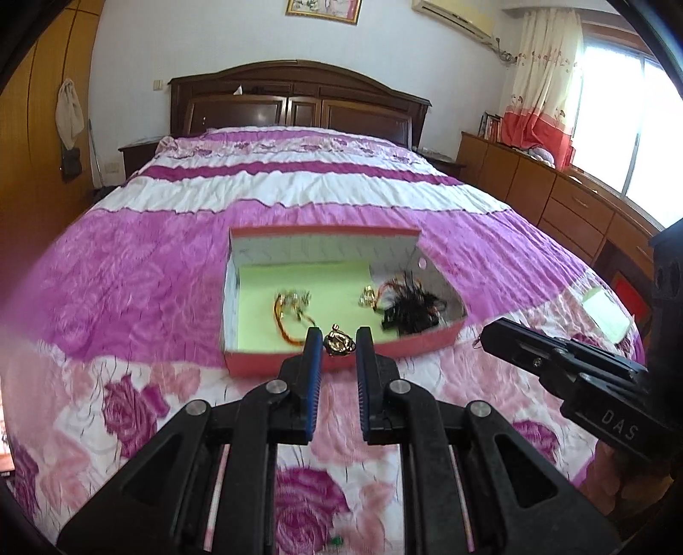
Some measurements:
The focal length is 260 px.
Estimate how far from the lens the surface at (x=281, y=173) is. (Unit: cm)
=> 79.8 centimetres
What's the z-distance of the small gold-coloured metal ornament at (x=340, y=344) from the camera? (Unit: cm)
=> 12.8 centimetres
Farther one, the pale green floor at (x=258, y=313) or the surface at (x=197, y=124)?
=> the surface at (x=197, y=124)
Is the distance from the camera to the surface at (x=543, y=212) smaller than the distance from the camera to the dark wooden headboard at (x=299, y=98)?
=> yes
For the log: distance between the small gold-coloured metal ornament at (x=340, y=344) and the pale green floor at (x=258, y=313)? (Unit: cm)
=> 20.8 centimetres
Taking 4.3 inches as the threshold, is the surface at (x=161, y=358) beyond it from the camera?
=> yes
